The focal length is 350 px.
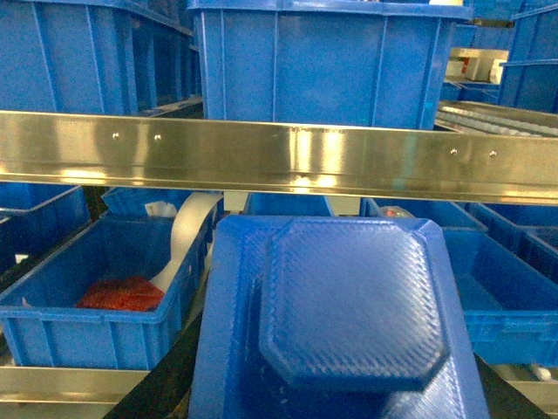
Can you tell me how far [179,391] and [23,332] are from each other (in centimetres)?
84.1

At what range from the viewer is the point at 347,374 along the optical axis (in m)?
0.062

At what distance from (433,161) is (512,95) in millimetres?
1040

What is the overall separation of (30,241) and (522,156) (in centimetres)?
130.7

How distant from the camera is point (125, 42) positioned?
484 millimetres

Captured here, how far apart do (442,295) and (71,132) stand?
1.672 feet

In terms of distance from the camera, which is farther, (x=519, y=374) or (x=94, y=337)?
(x=519, y=374)

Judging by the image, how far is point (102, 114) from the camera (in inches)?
17.61

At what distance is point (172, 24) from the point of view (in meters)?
0.644

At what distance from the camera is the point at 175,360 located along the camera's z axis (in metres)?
0.067

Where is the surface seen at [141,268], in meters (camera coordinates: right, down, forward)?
(-0.467, 0.162, 1.141)

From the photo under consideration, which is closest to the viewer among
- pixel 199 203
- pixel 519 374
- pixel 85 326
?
pixel 85 326

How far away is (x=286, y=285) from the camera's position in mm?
66

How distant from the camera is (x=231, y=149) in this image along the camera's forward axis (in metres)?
0.470

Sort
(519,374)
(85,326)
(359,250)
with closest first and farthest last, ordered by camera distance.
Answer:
(359,250), (85,326), (519,374)

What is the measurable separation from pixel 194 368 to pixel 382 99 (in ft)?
1.519

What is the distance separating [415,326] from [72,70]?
1.792 feet

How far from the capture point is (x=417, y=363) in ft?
0.202

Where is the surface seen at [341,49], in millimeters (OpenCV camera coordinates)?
(69, -211, 437)

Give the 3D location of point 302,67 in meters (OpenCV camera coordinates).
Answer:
(0.022, -0.191, 0.446)

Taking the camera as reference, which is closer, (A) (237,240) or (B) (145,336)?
(A) (237,240)

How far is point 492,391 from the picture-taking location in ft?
0.213

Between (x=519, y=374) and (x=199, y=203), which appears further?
(x=199, y=203)
